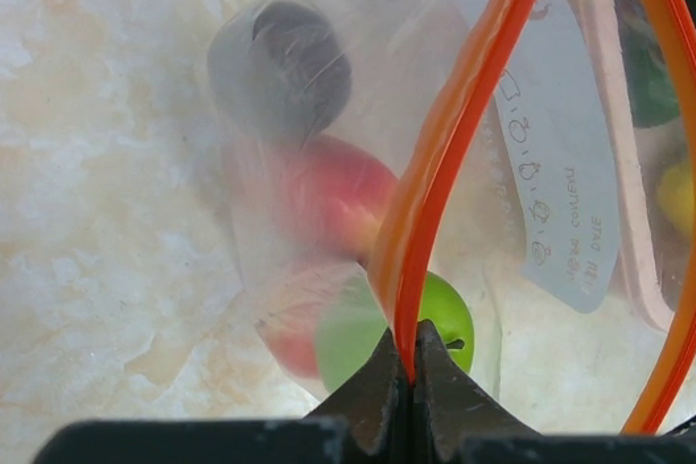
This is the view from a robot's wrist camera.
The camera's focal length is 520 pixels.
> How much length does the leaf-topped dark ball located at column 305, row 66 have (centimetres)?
9.0 centimetres.
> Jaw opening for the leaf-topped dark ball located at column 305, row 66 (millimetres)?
56 millimetres.
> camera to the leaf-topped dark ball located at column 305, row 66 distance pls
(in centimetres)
34.4 centimetres.
